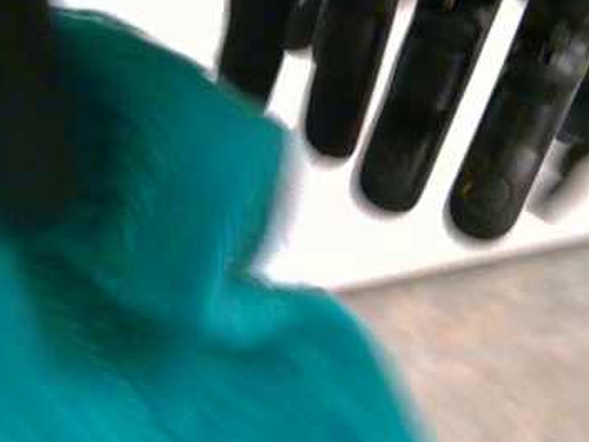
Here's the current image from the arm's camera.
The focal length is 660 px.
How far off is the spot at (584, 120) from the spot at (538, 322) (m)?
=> Straight line: 0.534 meters.
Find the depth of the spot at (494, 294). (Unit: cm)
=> 82.1 centimeters from the camera.
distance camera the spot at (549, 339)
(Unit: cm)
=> Estimated at 75.3 centimeters.
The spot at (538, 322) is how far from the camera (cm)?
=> I'd say 77.4 centimeters.
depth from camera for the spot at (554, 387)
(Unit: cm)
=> Estimated at 70.9 centimeters.
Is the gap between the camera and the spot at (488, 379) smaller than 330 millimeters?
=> no
